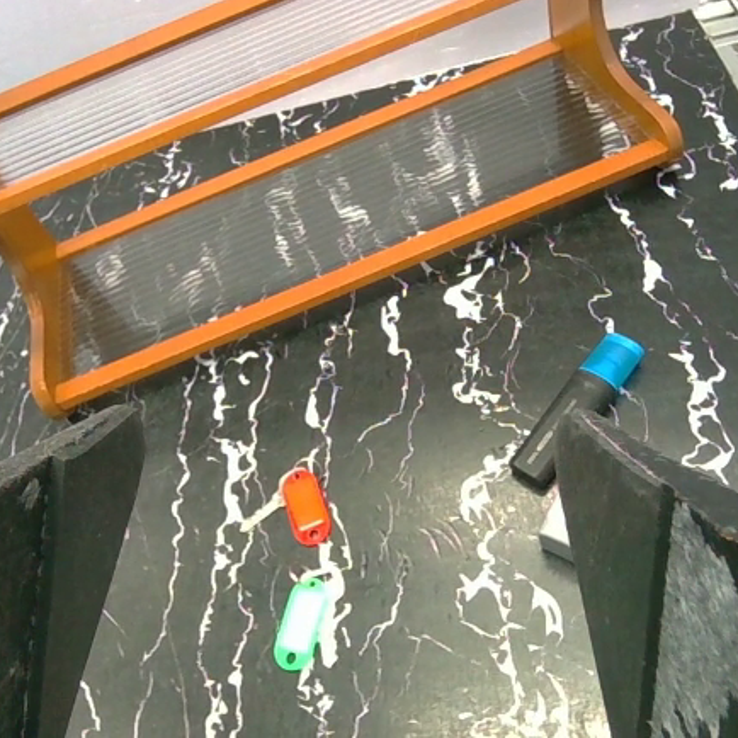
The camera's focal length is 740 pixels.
If the red key tag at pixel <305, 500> were picked up and set down at the blue cap at pixel <614, 356>, it would have traveled across the image to the right.
For the blue cap at pixel <614, 356> versus the red key tag in the camera frame, the vertical direction is up.
